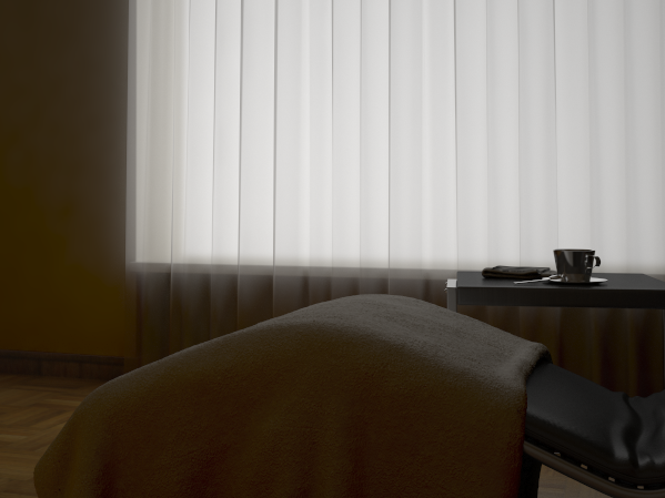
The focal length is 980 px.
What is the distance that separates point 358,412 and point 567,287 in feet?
2.80

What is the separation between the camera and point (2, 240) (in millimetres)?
4049

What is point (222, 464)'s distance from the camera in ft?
5.64

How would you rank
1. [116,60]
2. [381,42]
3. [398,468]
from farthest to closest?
[116,60] > [381,42] > [398,468]

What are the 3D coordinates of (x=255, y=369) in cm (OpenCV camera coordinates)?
(-13, 20, 169)

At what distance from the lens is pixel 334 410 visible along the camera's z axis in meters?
1.64

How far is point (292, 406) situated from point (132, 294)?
2261 mm

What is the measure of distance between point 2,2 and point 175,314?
1548 millimetres

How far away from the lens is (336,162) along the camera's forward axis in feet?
11.6

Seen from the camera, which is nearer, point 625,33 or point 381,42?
point 625,33

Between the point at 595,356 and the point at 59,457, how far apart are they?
2.02 meters

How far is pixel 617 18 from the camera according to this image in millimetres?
3284

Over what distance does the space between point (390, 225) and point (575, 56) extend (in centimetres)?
85

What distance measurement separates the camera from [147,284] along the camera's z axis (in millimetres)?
3746

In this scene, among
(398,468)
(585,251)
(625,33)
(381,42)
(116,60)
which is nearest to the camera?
(398,468)

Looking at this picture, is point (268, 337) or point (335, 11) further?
point (335, 11)

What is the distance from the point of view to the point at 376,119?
3515 mm

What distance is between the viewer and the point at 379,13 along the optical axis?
3497 millimetres

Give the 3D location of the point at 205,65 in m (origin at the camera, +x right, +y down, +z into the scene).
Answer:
(-0.48, -0.70, 3.69)

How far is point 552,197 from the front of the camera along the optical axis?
131 inches

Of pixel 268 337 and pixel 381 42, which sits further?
pixel 381 42

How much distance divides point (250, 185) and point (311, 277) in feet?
1.34

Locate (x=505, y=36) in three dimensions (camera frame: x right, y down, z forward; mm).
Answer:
(593, -733, 3385)
